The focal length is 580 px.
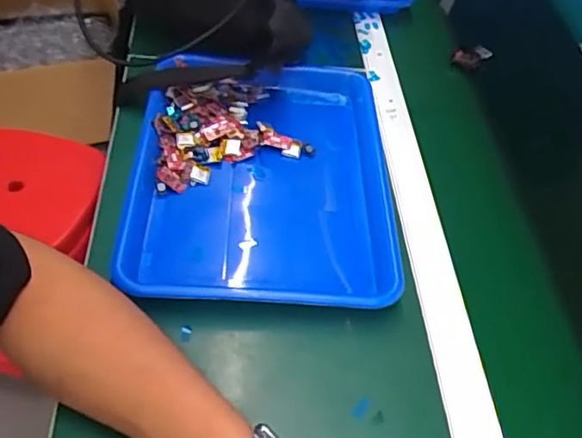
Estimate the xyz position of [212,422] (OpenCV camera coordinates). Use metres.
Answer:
(-0.051, 0.130, 0.374)

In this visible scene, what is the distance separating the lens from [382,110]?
27.10 inches

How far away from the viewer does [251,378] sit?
1.503ft

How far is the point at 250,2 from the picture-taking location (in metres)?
0.618

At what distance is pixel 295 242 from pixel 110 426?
22.7 cm

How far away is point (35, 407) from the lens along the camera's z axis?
1.068m

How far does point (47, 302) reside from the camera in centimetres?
40.1

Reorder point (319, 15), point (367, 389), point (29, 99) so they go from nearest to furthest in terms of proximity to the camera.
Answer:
point (367, 389)
point (319, 15)
point (29, 99)

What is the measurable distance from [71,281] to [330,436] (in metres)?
0.224

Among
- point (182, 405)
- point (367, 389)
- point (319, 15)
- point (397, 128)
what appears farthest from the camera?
point (319, 15)

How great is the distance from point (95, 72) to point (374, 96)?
3.314 feet

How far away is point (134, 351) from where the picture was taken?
39.4 centimetres

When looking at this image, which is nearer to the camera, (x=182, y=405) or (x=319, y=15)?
(x=182, y=405)

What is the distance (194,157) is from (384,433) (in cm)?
31.7

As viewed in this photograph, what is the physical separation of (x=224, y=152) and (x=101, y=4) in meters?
1.246

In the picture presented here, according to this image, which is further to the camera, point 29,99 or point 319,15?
point 29,99

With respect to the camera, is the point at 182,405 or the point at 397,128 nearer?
the point at 182,405

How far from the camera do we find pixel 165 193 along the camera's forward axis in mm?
562

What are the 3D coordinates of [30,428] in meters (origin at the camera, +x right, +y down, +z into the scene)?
(-0.472, 0.378, 1.057)

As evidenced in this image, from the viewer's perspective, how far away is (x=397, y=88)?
0.730 metres

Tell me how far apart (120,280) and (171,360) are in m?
0.102

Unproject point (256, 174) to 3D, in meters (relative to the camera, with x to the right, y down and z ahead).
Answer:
(-0.036, -0.045, 0.598)

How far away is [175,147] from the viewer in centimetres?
59.5
